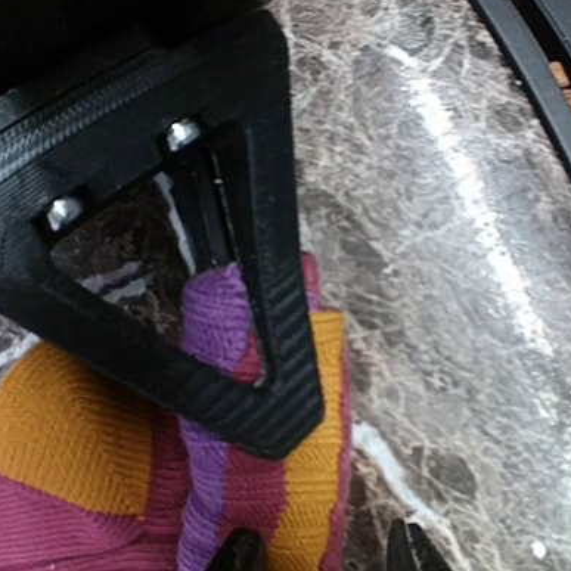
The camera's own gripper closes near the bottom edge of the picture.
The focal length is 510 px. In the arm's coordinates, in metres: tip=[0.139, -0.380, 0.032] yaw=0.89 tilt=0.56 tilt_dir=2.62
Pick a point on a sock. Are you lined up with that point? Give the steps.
Sock: pixel (292, 499)
Spot straight below the gripper: (328, 544)
Error right in the image ≈ -0.006 m
Error up in the image ≈ 0.011 m
Image right, in the arm's axes = (cos(yaw), sin(yaw)) = (cos(0.89), sin(0.89)) = (0.629, 0.777)
Image up, in the arm's axes = (-sin(yaw), cos(yaw)) = (-0.777, 0.629)
Move = error right × image right + error up × image up = -0.006 × (0.629, 0.777) + 0.011 × (-0.777, 0.629) = (-0.012, 0.002) m
Target = tip + move = (0.139, -0.380) + (-0.012, 0.002) = (0.127, -0.378) m
Length of the move = √((-0.012)² + 0.002²) = 0.012 m
Lined up (within 0.02 m)? 0.012 < 0.02, so yes
